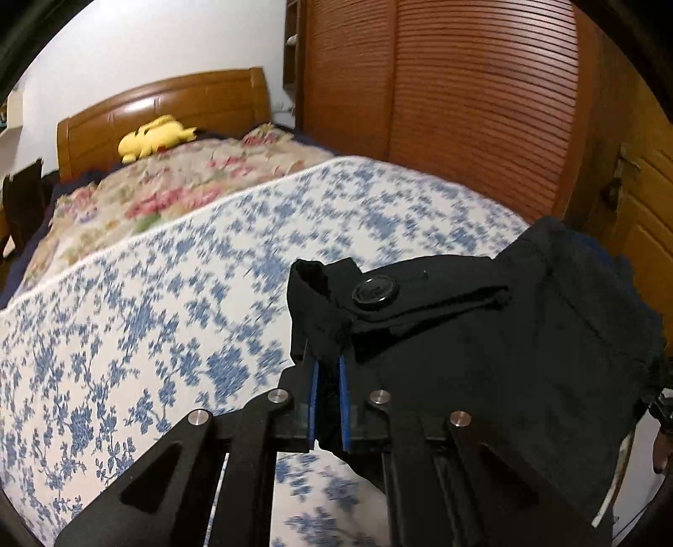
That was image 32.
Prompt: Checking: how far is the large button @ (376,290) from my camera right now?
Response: 147 mm

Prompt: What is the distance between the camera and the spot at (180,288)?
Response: 338 mm

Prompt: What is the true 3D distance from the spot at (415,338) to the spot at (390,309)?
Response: 22 mm

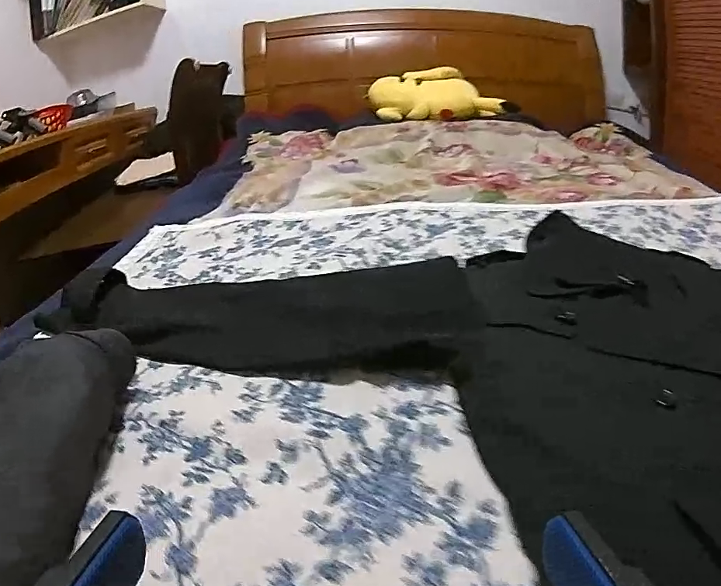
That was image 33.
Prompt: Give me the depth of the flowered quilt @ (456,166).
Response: 1100 mm

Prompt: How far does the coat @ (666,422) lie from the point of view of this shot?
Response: 268 mm

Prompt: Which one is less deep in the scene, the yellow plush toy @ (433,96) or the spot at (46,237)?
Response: the spot at (46,237)

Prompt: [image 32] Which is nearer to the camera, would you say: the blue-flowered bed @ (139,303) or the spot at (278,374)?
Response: the spot at (278,374)

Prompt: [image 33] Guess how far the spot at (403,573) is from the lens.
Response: 191 mm

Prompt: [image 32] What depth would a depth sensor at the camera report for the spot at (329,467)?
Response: 180 mm

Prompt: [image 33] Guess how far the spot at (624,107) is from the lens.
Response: 1711 mm

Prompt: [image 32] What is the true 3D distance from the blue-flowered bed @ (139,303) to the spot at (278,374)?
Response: 251 mm

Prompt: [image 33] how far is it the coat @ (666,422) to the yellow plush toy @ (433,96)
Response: 1464 mm

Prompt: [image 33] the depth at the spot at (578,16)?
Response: 1589 mm

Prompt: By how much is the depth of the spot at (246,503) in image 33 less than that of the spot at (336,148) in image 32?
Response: 873 mm

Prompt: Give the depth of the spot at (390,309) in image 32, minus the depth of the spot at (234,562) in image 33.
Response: -55 mm

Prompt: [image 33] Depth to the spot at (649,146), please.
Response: 1430 mm

